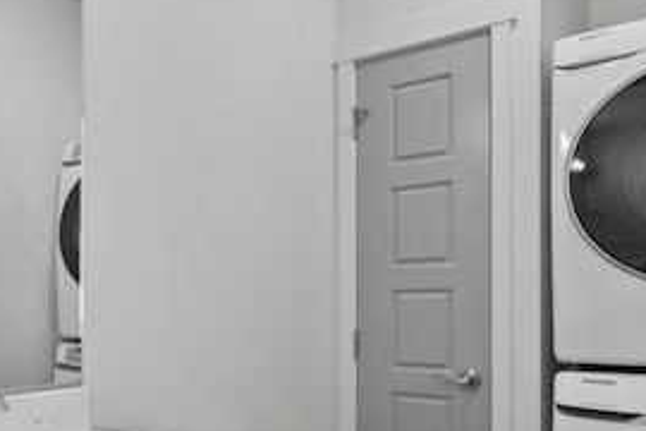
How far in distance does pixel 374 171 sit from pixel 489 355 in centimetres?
72

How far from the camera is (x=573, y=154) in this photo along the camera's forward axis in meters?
2.30

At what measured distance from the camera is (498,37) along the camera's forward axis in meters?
2.51

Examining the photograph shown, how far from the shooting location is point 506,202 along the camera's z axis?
245 centimetres

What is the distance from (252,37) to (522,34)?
81 centimetres

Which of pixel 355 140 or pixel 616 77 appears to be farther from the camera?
pixel 355 140

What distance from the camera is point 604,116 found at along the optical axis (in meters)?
2.28

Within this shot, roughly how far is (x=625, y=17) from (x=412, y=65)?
1016 mm

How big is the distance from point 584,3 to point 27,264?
251cm

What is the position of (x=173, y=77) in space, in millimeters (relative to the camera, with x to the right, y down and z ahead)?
(-394, -356, 1940)

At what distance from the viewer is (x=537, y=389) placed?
2.34 m

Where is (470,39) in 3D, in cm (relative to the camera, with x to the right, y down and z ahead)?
(43, -54, 257)

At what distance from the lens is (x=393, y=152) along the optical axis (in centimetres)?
266

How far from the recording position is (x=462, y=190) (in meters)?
2.53

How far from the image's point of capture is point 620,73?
2281 mm

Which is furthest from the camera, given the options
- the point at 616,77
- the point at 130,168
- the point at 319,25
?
the point at 319,25

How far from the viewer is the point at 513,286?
2.41 m

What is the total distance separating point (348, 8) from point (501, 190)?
869 mm

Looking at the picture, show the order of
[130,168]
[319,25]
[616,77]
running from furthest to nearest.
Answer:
[319,25], [616,77], [130,168]

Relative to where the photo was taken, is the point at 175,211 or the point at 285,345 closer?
the point at 175,211

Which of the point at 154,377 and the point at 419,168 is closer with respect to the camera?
the point at 154,377

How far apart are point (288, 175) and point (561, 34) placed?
102 cm

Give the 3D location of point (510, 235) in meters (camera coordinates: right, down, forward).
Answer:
(0.55, 0.07, 2.44)
